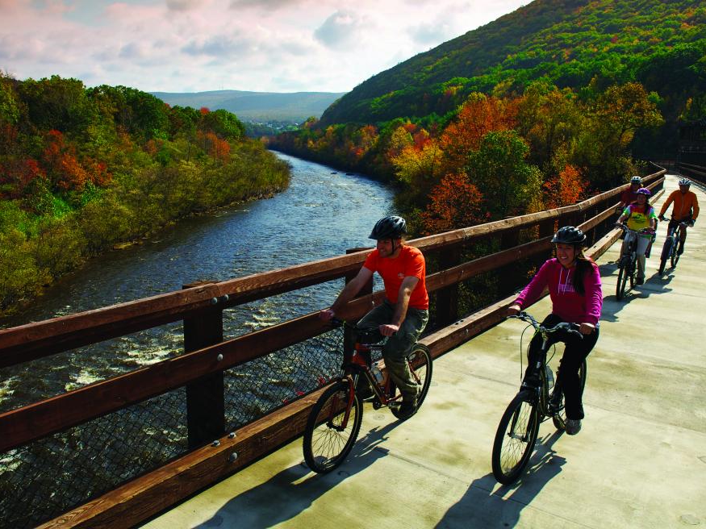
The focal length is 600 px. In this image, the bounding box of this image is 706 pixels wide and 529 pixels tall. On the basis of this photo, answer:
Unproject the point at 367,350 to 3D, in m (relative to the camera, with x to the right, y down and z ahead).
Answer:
(0.11, 0.63, 4.36)

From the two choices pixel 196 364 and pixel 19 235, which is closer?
pixel 196 364

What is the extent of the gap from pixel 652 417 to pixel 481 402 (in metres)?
1.41

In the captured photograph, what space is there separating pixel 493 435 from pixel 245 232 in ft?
131

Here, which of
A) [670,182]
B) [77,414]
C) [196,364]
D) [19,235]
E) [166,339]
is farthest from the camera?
[670,182]

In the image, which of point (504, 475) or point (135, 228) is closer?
point (504, 475)

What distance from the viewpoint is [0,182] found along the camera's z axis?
46.8m

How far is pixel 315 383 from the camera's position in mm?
14041

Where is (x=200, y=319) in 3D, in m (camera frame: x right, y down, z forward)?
(-0.97, 0.35, 3.80)

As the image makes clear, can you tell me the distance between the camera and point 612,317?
8066 millimetres

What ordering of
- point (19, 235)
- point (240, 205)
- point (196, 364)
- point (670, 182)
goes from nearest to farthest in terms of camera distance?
point (196, 364)
point (19, 235)
point (670, 182)
point (240, 205)

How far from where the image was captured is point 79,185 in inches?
2038

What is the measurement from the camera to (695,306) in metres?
8.61

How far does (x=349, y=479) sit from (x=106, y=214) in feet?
124

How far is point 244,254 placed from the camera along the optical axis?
114ft

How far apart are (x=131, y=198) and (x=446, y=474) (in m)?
44.8

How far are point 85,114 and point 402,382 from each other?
250ft

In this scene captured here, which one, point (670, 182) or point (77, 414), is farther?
point (670, 182)

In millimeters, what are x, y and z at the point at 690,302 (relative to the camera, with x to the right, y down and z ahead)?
(5035, 572, 8863)

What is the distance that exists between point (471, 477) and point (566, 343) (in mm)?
1221

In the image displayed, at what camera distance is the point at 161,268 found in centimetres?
3154

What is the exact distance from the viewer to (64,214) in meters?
43.8

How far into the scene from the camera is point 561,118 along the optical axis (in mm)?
58171
